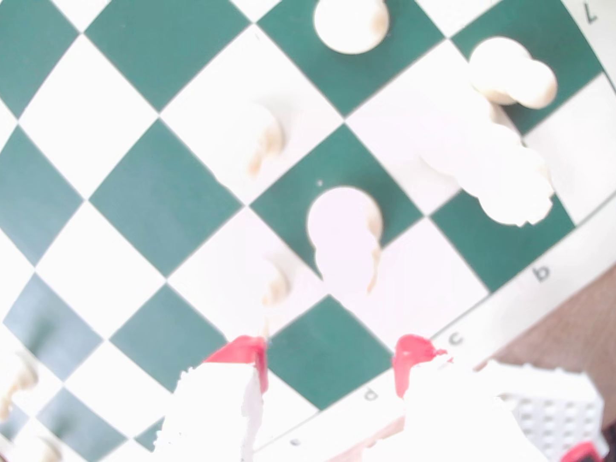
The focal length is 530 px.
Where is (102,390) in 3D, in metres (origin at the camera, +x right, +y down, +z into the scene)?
(-0.081, 0.061, 0.180)

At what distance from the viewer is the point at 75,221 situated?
153mm

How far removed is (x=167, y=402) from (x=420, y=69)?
5.66 inches

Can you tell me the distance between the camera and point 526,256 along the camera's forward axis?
0.156 m

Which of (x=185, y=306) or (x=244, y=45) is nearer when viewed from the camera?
(x=244, y=45)

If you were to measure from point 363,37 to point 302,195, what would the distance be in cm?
4.8

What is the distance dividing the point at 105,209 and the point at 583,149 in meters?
0.148

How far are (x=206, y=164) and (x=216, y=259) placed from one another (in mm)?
30

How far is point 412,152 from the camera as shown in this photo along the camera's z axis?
14.4cm

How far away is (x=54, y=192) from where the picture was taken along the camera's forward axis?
149 millimetres

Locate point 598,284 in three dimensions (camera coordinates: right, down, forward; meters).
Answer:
(0.101, 0.019, 0.161)

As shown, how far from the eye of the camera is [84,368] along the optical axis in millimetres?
176

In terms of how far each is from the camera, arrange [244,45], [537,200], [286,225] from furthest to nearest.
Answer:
[286,225]
[244,45]
[537,200]

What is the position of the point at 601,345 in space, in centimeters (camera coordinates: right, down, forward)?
(11.2, 4.4, 17.2)

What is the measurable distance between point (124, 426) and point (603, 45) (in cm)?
22.1

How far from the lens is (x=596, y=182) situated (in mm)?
146

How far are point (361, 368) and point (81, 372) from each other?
0.349 ft

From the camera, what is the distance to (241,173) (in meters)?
0.118

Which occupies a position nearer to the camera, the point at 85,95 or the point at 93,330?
the point at 85,95

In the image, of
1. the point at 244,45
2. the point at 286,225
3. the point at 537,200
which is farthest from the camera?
the point at 286,225

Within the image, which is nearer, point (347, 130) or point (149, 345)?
point (347, 130)

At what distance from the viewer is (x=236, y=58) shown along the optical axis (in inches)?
5.28

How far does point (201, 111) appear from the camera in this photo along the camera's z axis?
14.0 cm
